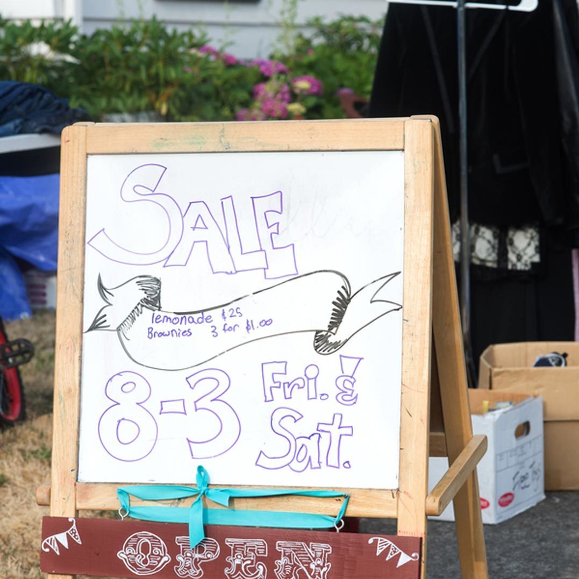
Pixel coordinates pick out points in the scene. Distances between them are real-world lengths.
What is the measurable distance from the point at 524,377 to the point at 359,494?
2.07 metres

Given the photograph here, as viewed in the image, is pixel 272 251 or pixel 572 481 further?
pixel 572 481

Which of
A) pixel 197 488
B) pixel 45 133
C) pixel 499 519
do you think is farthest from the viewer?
pixel 45 133

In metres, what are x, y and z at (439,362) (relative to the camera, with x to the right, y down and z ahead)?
(0.35, 0.17, 2.53)

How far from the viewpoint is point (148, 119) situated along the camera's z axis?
7.15m

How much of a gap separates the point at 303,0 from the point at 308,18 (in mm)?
135

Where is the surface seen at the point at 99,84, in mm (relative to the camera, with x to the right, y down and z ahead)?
(-1236, -1333, 6977)

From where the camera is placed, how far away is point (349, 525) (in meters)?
3.31

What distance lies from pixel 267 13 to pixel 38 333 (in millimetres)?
3051

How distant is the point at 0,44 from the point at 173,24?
4.54ft

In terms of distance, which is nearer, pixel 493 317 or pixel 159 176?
pixel 159 176

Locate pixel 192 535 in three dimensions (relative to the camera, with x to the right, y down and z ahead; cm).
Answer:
(-20, 51, 221)

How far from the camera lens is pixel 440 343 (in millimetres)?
2518

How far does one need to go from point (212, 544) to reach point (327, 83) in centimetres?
582

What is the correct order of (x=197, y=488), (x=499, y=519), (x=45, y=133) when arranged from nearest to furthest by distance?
(x=197, y=488) → (x=499, y=519) → (x=45, y=133)

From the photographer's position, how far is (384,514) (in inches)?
86.9

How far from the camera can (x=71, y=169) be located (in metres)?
2.43

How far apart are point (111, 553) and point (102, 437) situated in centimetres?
25

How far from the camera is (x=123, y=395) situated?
2.36 meters

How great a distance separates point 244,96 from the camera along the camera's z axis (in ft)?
24.0

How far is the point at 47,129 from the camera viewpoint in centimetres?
483

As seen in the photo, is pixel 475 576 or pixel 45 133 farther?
pixel 45 133

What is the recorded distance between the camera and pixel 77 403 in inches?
92.9
